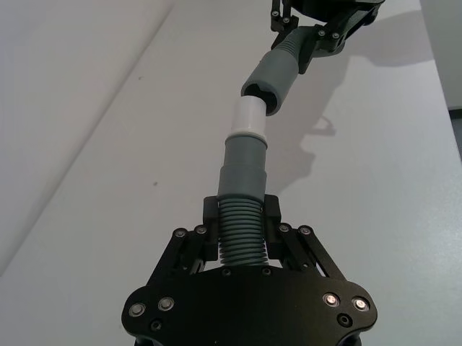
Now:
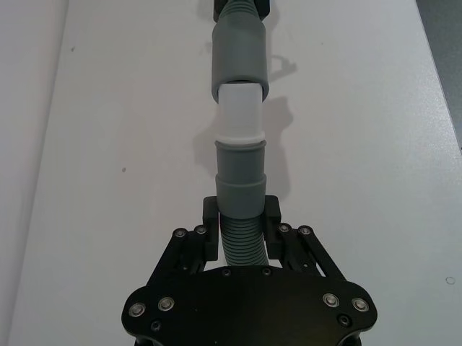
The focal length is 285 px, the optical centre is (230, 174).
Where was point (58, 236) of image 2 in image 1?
[83, 228]
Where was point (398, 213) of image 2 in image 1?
[419, 288]
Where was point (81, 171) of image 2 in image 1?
[123, 178]
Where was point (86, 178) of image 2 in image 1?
[126, 185]
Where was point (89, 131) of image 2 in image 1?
[141, 148]
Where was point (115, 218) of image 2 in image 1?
[143, 226]
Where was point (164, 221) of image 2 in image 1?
hidden
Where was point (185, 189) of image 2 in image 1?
hidden
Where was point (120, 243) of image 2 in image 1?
[142, 249]
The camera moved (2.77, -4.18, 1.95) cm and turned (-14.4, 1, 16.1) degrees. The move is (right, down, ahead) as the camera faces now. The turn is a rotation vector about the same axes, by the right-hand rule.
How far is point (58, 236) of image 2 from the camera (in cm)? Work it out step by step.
Same point in image 1: (83, 228)
Lens distortion: small
With the camera's turn undone = (83, 228) rotated by (14.4, -1, -16.1) degrees = (92, 195)
Shift in y = 195 - 236 = -41 px
Pixels from centre = 195 - 174 = 21 px
Depth = (focal length * move down - pixels from centre * move ahead) / shift = (285 * (-4.18) - 21 * 1.95) / (-41) = (-1191.3 - 40.95) / (-41) = -1232.25 / (-41) = 30.1 cm
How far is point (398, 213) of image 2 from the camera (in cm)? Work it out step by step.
Same point in image 1: (419, 288)
Lens distortion: small
With the camera's turn undone = (419, 288) rotated by (14.4, -1, -16.1) degrees = (417, 159)
Shift in y = 159 - 213 = -54 px
Pixels from centre = 159 - 174 = -15 px
Depth = (focal length * move down - pixels from centre * move ahead) / shift = (285 * (-4.18) - (-15) * 1.95) / (-54) = (-1191.3 - (-29.25)) / (-54) = -1162.05 / (-54) = 21.5 cm
